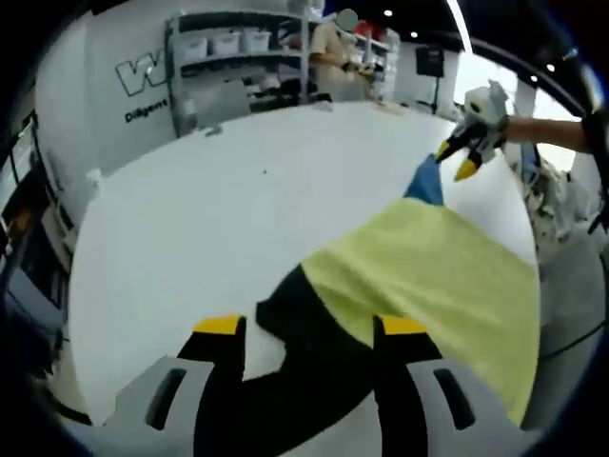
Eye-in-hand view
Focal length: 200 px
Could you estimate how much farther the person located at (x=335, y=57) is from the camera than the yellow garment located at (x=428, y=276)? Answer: 939 millimetres
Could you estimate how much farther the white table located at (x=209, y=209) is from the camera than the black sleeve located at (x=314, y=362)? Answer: 163 millimetres
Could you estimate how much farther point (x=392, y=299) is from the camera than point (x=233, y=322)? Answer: 80 millimetres
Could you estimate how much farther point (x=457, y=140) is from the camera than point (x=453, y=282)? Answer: 72 millimetres
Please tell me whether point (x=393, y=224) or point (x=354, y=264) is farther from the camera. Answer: point (x=393, y=224)
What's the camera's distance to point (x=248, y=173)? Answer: 395 millimetres
